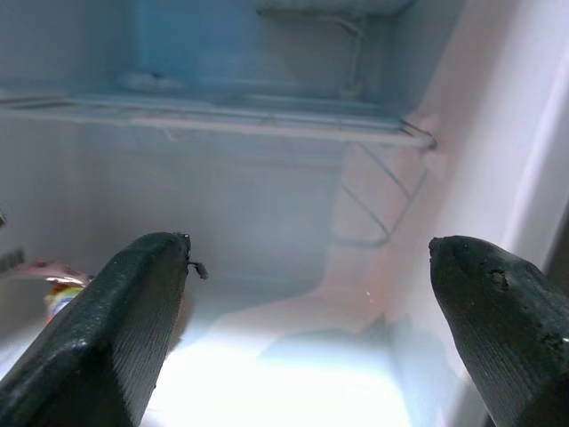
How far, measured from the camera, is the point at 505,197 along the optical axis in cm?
17.4

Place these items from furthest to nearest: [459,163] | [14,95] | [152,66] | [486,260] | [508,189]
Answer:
[152,66] > [14,95] > [459,163] > [508,189] > [486,260]

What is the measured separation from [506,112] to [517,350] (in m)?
0.15

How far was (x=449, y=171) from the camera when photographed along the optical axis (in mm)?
241

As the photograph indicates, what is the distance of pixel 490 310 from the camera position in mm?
72

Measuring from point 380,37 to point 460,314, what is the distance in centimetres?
40.6

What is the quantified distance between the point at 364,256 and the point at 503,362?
300 millimetres

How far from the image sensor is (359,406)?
25.7 centimetres

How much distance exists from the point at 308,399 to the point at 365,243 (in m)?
0.16

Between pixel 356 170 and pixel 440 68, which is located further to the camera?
pixel 356 170

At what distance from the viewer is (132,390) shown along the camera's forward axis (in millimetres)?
67

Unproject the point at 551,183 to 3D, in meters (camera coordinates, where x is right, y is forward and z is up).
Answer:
(0.107, 0.144, 0.010)

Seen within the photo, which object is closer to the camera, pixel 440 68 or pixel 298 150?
pixel 440 68

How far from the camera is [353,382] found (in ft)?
0.91

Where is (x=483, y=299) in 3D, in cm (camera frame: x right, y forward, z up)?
(4.1, 7.4, -1.9)

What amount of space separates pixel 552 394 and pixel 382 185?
283 millimetres

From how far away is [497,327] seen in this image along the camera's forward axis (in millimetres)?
70

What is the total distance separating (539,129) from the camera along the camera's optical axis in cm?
15.3

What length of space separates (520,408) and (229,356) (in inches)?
10.20

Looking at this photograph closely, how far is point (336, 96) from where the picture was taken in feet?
1.47

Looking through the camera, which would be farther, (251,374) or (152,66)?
(152,66)

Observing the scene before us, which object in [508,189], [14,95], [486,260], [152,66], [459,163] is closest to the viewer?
[486,260]

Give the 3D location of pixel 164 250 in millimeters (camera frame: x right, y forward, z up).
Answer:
(-27, 82, -9)
